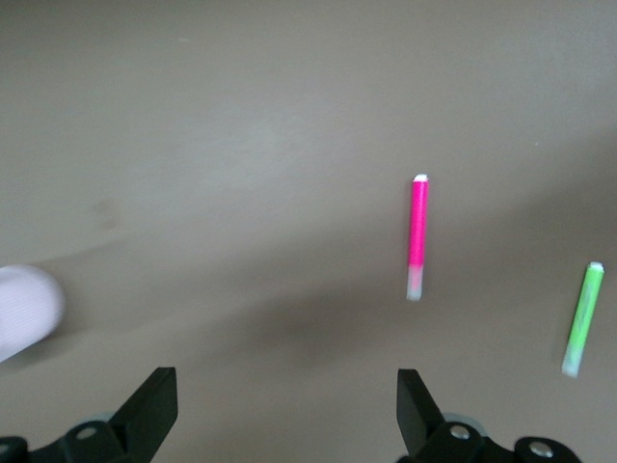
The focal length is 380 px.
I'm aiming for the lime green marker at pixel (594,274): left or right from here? right
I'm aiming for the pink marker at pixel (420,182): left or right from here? right
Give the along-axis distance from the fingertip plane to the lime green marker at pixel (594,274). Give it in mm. 261
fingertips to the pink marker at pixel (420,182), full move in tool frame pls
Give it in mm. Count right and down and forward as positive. (124, -97, 236)
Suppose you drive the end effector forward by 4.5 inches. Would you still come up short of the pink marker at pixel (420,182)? Yes.
